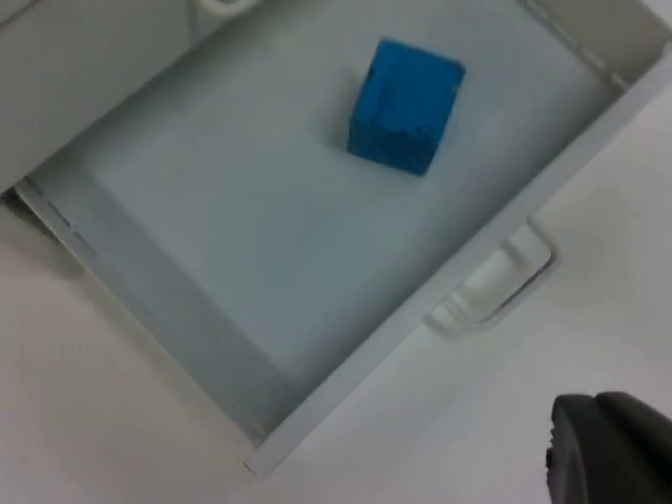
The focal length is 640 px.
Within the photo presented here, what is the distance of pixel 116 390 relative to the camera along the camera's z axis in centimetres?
37.0

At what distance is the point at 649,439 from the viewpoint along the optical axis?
0.10 metres

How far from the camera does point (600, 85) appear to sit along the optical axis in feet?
1.29

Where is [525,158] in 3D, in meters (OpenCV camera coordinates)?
(0.110, -0.063, 0.385)

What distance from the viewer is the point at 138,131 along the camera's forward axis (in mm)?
390

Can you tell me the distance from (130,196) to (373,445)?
0.657 ft

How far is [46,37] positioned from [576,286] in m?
0.29

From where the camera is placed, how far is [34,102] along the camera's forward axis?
265 millimetres

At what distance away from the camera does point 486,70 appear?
1.321ft

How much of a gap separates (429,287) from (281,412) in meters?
0.11

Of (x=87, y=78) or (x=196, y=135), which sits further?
(x=196, y=135)

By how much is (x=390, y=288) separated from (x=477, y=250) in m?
0.07

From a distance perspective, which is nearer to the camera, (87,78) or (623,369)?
(87,78)

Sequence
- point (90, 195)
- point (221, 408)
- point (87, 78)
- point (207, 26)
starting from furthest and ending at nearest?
point (90, 195) → point (221, 408) → point (207, 26) → point (87, 78)

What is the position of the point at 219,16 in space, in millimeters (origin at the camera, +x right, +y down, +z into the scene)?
(-54, -111, 292)

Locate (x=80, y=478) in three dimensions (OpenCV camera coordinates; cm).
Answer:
(-14.3, 11.8, 35.8)

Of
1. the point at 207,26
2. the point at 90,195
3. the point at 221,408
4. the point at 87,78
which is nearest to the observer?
the point at 87,78

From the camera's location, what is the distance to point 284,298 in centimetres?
37.0

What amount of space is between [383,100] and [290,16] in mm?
114

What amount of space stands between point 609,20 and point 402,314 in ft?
0.73

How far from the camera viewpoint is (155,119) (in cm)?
39.2

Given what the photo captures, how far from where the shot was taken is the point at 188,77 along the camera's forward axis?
0.40 m
